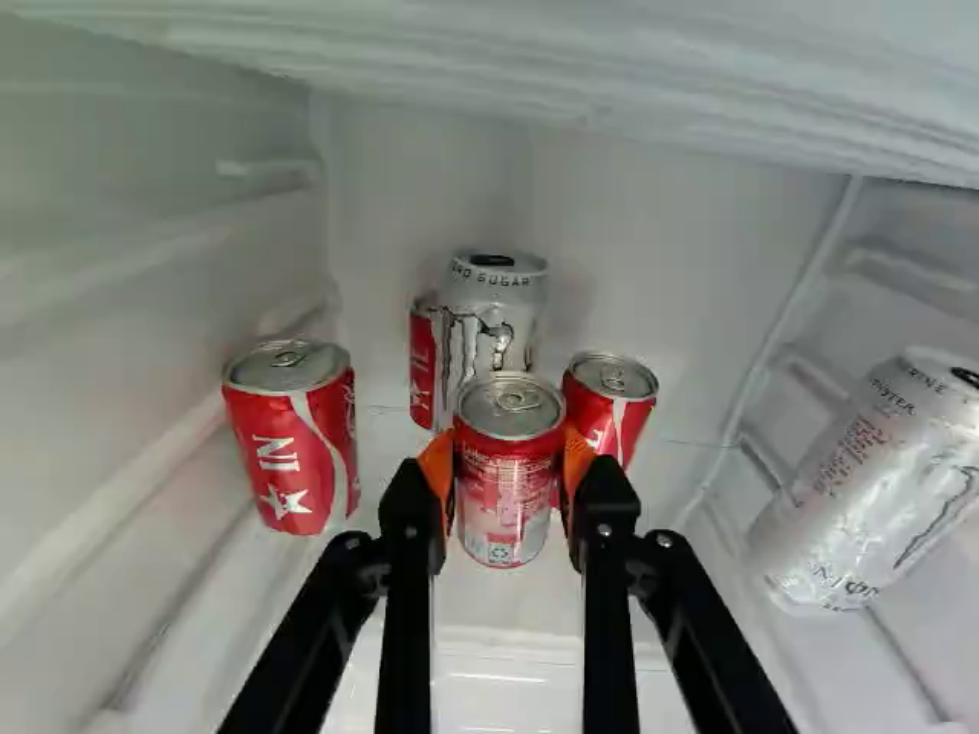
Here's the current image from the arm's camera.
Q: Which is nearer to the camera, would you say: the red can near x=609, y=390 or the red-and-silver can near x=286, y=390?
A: the red-and-silver can
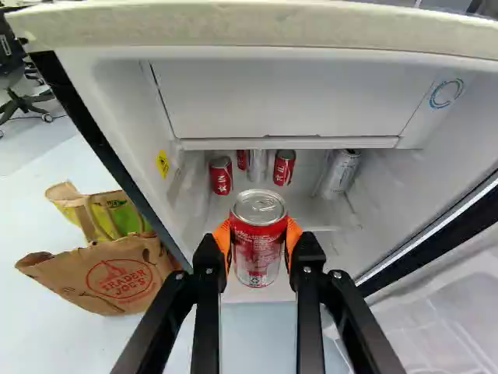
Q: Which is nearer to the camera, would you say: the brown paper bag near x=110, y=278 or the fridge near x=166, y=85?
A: the fridge
